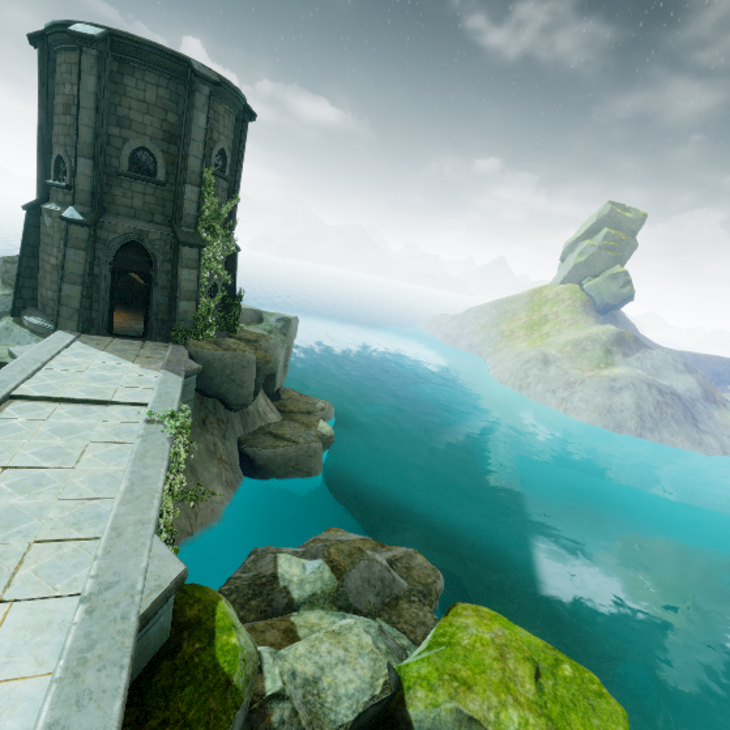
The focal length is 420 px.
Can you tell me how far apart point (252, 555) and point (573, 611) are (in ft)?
67.5

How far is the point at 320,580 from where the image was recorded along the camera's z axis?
10312 mm

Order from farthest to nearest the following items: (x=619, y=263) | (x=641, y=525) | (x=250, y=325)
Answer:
(x=619, y=263)
(x=641, y=525)
(x=250, y=325)

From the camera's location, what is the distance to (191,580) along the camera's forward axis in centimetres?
1253

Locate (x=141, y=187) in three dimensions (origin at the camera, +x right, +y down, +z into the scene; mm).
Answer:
(-7814, -6232, 14838)

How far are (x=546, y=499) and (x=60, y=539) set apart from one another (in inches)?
1199

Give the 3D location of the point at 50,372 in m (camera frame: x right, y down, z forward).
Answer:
(-8.38, 0.21, 11.37)

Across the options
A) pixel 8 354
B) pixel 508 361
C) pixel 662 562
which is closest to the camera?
pixel 8 354

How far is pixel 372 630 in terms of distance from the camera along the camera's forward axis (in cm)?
925

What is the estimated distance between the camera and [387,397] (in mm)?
49726

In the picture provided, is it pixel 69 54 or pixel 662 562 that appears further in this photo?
pixel 662 562

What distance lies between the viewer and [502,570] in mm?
27409

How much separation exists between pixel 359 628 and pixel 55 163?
17.8 metres

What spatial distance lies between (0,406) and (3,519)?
4282 mm

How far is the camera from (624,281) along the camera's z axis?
59198mm

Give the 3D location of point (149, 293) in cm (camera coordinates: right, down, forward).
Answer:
(-809, -270, 1595)

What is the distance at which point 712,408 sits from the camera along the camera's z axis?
39.8 meters

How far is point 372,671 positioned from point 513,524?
1005 inches

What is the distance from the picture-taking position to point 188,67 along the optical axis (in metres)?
14.3

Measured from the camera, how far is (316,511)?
2008 cm

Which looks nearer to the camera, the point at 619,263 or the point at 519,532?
the point at 519,532

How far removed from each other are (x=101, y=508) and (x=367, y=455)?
30.6m

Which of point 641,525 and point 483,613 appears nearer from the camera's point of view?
point 483,613
